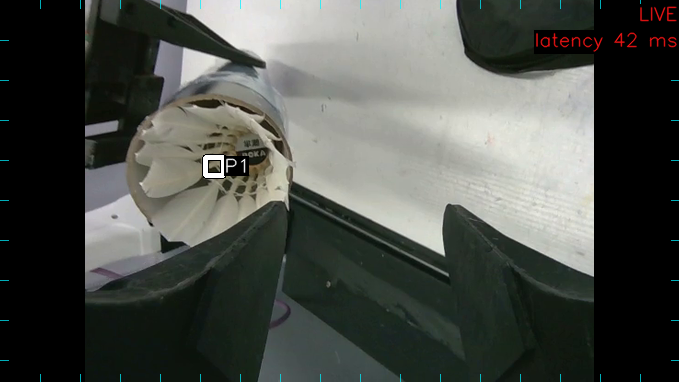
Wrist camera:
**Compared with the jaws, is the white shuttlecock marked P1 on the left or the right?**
left

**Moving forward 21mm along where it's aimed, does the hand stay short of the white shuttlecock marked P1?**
yes

